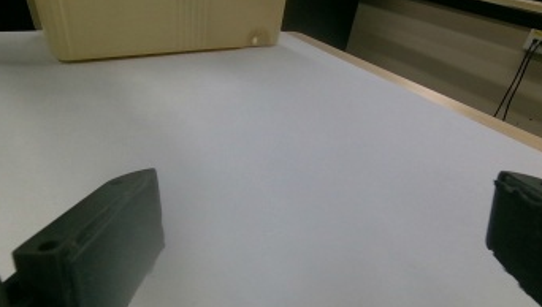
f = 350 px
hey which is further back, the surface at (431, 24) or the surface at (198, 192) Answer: The surface at (431, 24)
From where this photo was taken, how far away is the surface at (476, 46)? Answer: 1.37 meters
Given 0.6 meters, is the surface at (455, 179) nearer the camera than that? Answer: Yes
